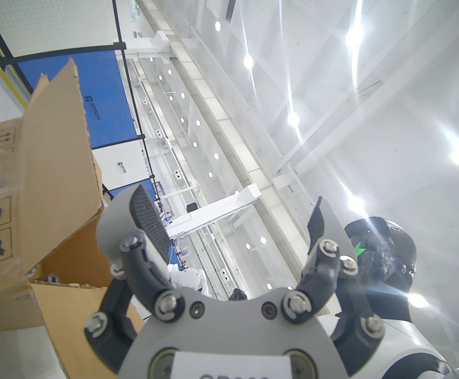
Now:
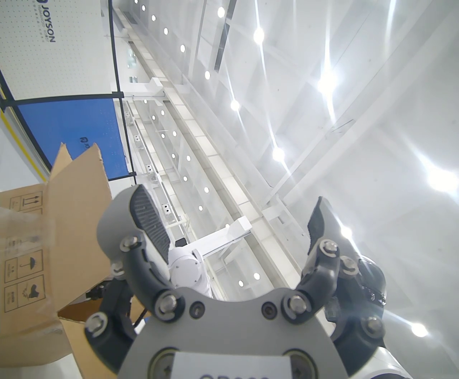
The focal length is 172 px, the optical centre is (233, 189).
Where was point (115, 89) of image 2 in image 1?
[117, 40]
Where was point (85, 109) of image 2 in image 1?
[86, 65]
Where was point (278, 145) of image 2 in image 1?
[294, 109]
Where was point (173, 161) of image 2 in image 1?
[182, 126]
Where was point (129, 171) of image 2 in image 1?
[138, 134]
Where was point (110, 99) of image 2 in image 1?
[112, 51]
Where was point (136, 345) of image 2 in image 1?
on the gripper
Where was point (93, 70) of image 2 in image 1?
[92, 19]
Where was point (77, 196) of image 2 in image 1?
[48, 129]
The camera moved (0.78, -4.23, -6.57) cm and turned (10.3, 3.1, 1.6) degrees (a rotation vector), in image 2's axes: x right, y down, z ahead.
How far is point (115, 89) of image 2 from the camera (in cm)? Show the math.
Match in image 1: (117, 40)
Lens distortion: too large to triangulate
Depth ≈ 195.0 cm
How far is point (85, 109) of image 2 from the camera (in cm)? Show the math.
Match in image 1: (86, 65)
Lens distortion: too large to triangulate
Depth ≈ 191.0 cm
